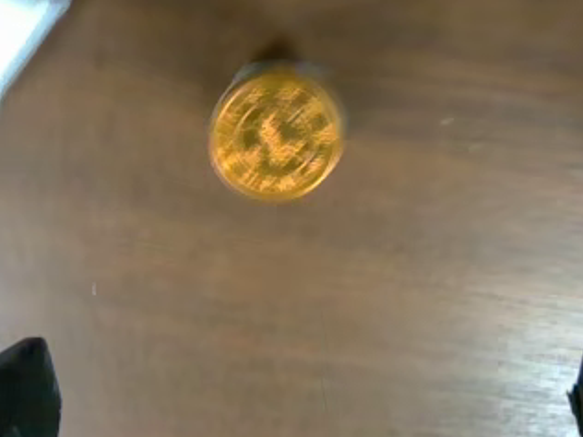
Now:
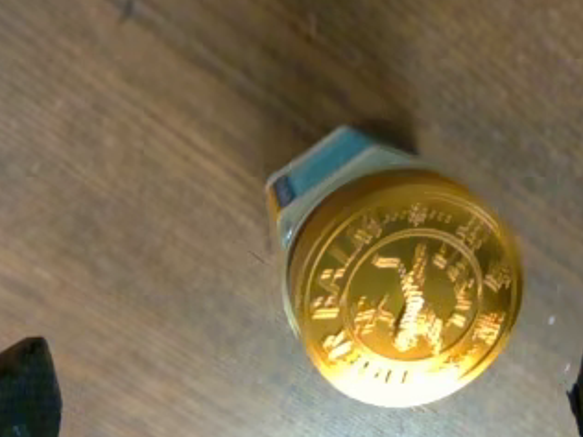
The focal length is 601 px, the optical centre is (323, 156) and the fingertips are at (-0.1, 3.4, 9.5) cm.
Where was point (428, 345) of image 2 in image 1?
[293, 160]
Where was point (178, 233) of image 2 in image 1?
[188, 169]
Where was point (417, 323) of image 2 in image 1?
[280, 152]
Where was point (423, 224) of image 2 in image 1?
[259, 100]
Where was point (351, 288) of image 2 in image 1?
[238, 146]
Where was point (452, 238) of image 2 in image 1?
[279, 102]
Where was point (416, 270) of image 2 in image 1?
[264, 125]
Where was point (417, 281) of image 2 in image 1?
[268, 130]
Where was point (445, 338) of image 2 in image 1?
[300, 153]
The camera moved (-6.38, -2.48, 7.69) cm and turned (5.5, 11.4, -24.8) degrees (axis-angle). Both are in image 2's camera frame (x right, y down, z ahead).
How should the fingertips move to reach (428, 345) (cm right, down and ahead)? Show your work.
Same point in image 1: (293, 160)
Lens distortion: small
With the camera's turn undone = (293, 160) rotated by (-5.5, -11.4, 24.8) degrees = (162, 178)
Parallax in x = 162 − 428 = -266 px
Pixels from centre = 162 − 323 = -161 px
Depth = (focal length × move right − pixels from centre × move ahead) / parallax = (601 × (-6.38) − (-161) × 7.69) / (-266) = (-3834.38 − (-1238.09)) / (-266) = -2596.29 / (-266) = 9.8 cm
Right of the camera = (x − centre x) × depth / focal length = (428 − 323) × 9.8 / 601 = 1.7 cm
Down from the camera = (y − centre y) × depth / focal length = (345 − 156) × 9.8 / 601 = 3.1 cm
From the fingertips = (right, down, depth) − fingertips = (1.7, 3.1, 9.8) − (-0.1, 3.4, 9.5) = (1.8, -0.3, 0.3) cm
Is that point where the fingertips would close? yes
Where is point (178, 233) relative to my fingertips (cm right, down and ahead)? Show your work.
Same point in image 1: (188, 169)
Lens distortion: small
With the camera's turn undone = (188, 169) rotated by (-5.5, -11.4, 24.8) degrees = (53, 139)
Parallax in x = 53 − 178 = -125 px
Pixels from centre = 53 − 323 = -270 px
Depth = (focal length × move right − pixels from centre × move ahead) / parallax = (601 × (-6.38) − (-270) × 7.69) / (-125) = (-3834.38 − (-2076.3)) / (-125) = -1758.08 / (-125) = 14.1 cm
Right of the camera = (x − centre x) × depth / focal length = (178 − 323) × 14.1 / 601 = -3.4 cm
Down from the camera = (y − centre y) × depth / focal length = (233 − 156) × 14.1 / 601 = 1.8 cm
From the fingertips = (right, down, depth) − fingertips = (-3.4, 1.8, 14.1) − (-0.1, 3.4, 9.5) = (-3.3, -1.6, 4.6) cm
Is that point where the fingertips would close? no
